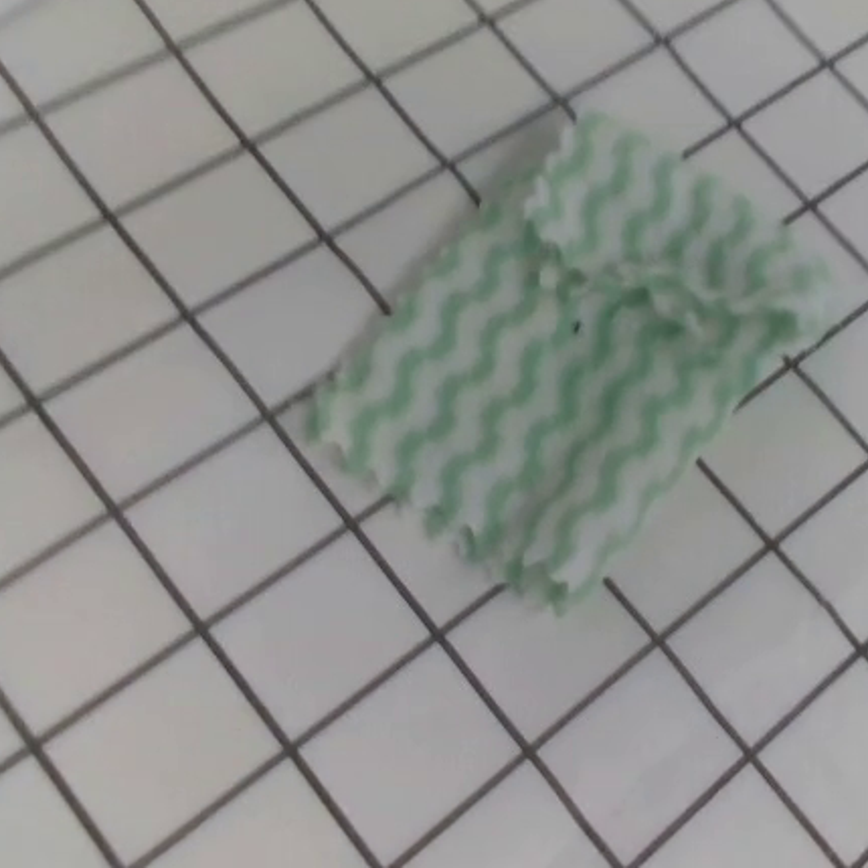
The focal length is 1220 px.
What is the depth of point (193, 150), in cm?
38.3
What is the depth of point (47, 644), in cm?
31.7
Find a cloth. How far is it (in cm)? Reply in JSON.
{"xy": [563, 361], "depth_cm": 37.3}
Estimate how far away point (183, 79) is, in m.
0.393
